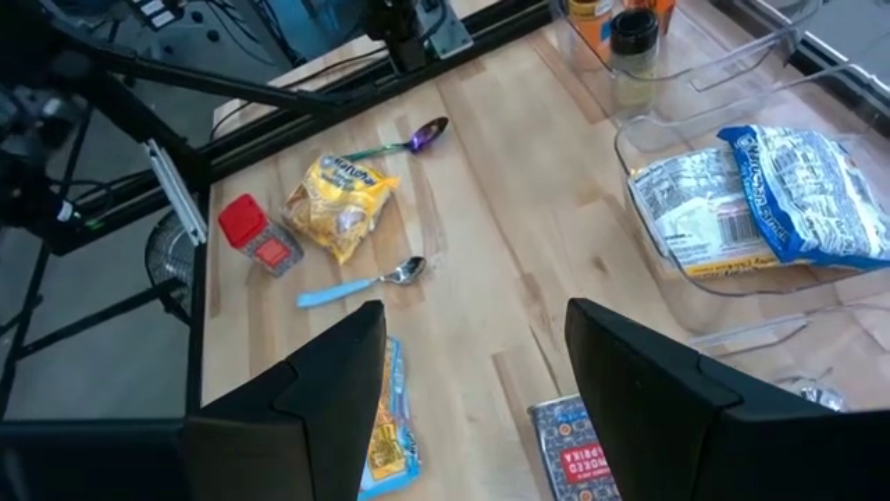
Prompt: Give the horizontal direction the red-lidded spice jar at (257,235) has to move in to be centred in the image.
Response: Right.

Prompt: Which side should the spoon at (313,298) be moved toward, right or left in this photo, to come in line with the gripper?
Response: Right.

